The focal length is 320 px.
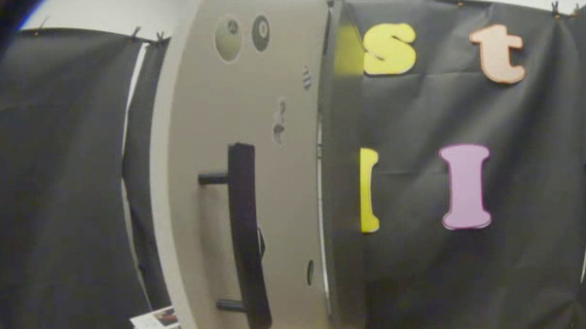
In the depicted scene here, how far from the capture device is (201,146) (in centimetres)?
22.3

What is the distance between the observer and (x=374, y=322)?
0.997 metres

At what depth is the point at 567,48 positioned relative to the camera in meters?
0.806

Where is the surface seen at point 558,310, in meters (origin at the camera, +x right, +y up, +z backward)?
(0.929, -0.599, -0.734)

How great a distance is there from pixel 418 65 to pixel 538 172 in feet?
1.975

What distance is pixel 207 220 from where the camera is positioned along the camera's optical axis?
0.224m

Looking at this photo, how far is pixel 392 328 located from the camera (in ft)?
3.204

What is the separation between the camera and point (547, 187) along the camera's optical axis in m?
0.811

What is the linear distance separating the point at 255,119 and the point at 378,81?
0.840 meters

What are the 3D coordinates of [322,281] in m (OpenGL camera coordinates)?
(0.043, -0.234, -0.529)

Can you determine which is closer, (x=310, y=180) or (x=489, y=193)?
(x=310, y=180)

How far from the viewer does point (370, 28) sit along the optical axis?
1079 mm

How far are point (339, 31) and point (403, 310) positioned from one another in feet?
3.342

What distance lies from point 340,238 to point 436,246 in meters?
0.542

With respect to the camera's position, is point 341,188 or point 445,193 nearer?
point 341,188

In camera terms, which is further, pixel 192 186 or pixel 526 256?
pixel 526 256

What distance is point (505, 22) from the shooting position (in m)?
0.908
